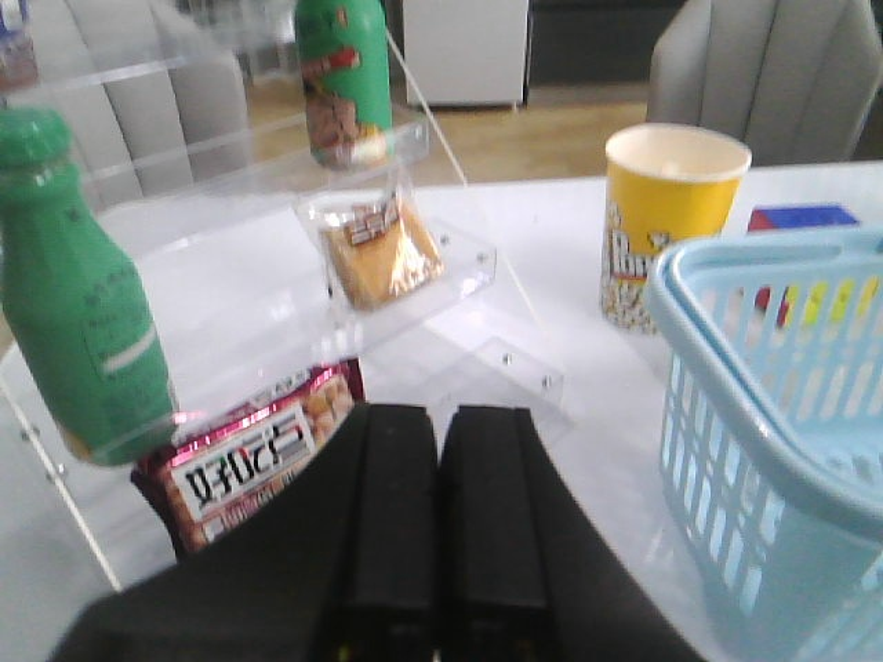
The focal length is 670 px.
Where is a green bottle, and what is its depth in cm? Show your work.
Position in the image: (341, 33)
Opposite edges: (303, 85), (388, 79)
Apparent span = √((388 - 303)² + (85 - 79)²) = 85 px
True span ≈ 6.2 cm
Distance from the camera = focal length · true span / apparent span = 670 · 6.2 / 85 = 48.9 cm
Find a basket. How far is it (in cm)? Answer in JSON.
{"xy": [767, 317], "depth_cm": 46.3}
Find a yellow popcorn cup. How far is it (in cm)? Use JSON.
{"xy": [672, 200], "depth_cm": 55.6}
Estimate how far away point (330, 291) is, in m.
0.49
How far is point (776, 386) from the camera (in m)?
0.50
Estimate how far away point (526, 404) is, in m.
0.58
